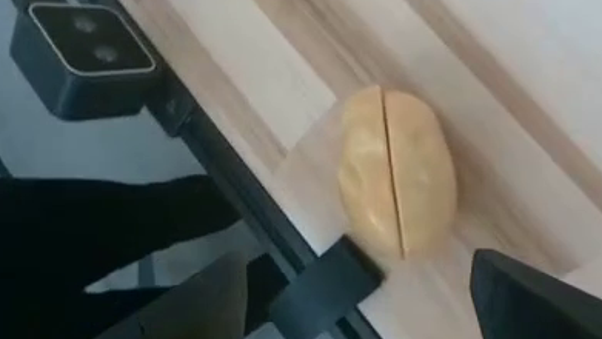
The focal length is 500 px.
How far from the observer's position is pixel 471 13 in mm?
166

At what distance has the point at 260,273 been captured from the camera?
23.7 cm

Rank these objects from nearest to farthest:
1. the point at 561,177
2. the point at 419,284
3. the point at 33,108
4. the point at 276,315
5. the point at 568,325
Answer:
the point at 568,325 < the point at 561,177 < the point at 419,284 < the point at 276,315 < the point at 33,108

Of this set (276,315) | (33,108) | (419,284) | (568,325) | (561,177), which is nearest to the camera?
(568,325)

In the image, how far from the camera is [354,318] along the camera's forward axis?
0.21 meters

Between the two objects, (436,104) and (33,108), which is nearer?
(436,104)

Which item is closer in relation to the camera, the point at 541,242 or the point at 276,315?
the point at 541,242

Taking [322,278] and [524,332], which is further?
[322,278]

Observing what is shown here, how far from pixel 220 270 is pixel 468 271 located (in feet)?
0.39

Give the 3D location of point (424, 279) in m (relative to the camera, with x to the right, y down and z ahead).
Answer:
(0.048, 0.043, 0.191)

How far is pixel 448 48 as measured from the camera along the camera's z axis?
172mm

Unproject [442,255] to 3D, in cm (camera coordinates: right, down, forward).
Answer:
(5.3, 3.2, 18.6)

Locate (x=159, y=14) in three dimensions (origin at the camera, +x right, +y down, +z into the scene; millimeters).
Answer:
(-67, -73, 240)

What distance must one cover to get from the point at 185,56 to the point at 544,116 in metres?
0.16

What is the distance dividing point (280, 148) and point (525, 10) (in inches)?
4.23

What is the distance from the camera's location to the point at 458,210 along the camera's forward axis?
0.18m

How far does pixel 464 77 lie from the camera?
0.17 m

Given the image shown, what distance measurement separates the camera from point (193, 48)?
0.762 ft

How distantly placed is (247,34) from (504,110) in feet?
0.36

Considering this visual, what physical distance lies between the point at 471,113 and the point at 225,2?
115 mm

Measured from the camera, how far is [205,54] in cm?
22.9

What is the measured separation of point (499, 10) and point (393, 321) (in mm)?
123

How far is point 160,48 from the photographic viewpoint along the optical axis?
243 mm
